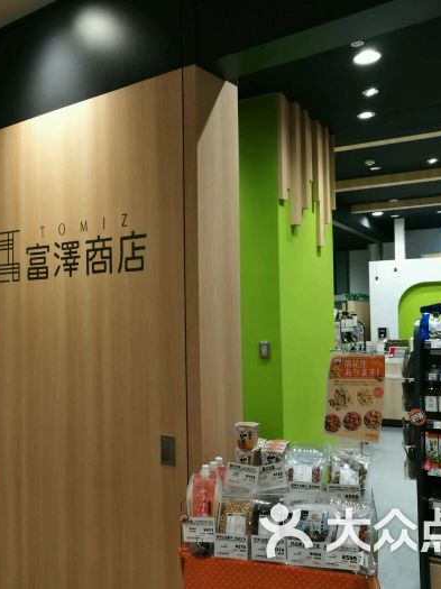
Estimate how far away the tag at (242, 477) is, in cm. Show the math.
Edge pixels: (225, 473), (258, 479)
Real size ≈ 11.3 cm
Size in the image = √((258 − 225)² + (479 − 473)²) = 34 px
Focal length ≈ 610 px
Distance from the camera = focal length × real size ÷ size in the image = 610 × 11.3 ÷ 34 = 202.7 cm
